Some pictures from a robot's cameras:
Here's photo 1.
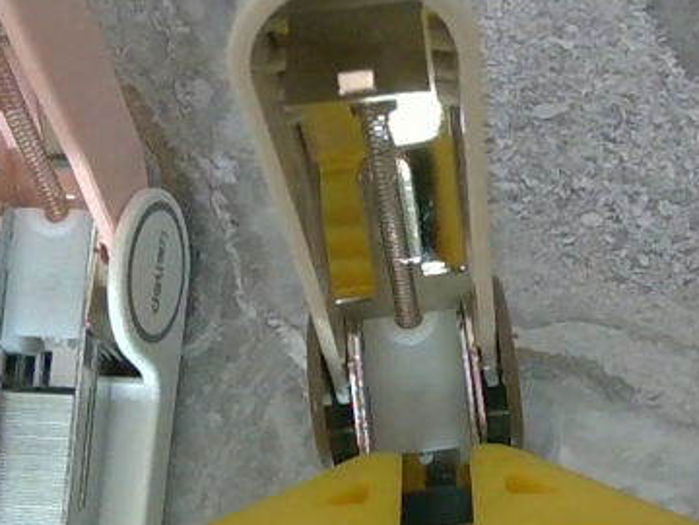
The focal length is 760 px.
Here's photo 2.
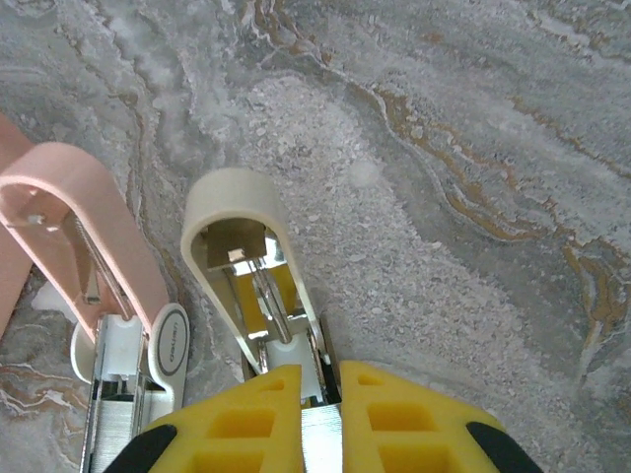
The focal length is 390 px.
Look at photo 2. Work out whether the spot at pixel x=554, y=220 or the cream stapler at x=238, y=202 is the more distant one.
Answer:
the spot at pixel x=554, y=220
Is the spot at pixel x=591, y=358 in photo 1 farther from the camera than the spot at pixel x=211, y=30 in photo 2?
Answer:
no
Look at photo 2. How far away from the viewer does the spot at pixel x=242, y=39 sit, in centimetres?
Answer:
approx. 18.0 cm
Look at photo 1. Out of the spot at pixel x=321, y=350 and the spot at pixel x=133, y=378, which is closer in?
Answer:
the spot at pixel x=321, y=350
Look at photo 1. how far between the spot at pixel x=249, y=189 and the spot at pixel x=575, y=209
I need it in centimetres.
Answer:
approx. 5.6 cm
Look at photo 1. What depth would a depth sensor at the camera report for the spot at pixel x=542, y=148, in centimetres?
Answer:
approx. 12.6 cm
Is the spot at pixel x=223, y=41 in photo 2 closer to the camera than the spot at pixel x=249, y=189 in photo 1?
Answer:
no
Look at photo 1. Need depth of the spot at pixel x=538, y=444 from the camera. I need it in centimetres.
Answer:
approx. 11.8 cm
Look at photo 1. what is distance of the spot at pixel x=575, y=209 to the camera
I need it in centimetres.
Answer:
approx. 12.4 cm
